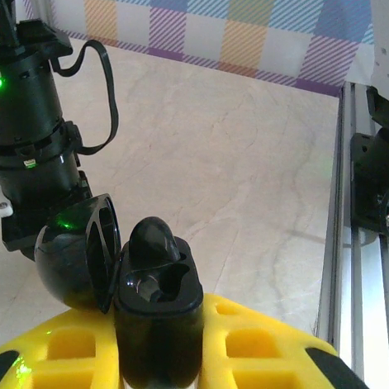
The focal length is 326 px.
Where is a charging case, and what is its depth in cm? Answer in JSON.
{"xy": [158, 311], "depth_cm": 6.4}
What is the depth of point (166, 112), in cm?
53.5
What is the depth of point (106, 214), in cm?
9.5
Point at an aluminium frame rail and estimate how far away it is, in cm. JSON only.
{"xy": [349, 265], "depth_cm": 33.1}
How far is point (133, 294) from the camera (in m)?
0.07
